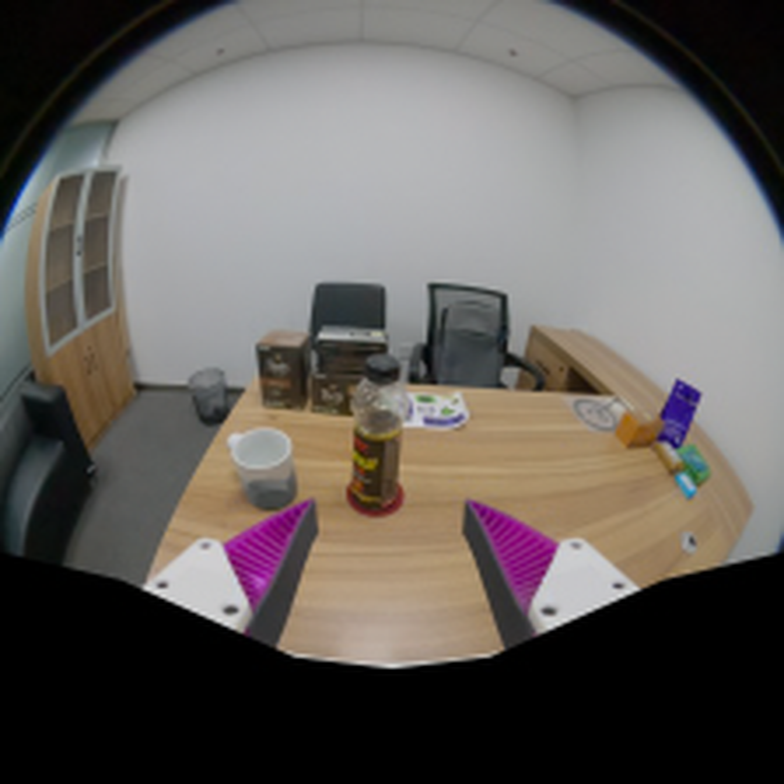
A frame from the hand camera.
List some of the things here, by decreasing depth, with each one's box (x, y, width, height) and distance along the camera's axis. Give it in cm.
- mesh trash can: [189, 368, 39, 56]; 163.0 cm
- black office chair: [308, 284, 77, 62]; 151.8 cm
- wooden cabinet: [518, 326, 84, 70]; 140.2 cm
- black office chair: [410, 284, 136, 108]; 134.8 cm
- brown box: [312, 374, 52, 42]; 62.0 cm
- brown box: [256, 329, 56, 81]; 58.5 cm
- orange box: [616, 413, 46, 35]; 58.0 cm
- white mug: [228, 427, 70, 84]; 45.4 cm
- plastic bottle: [346, 354, 64, 160]; 34.1 cm

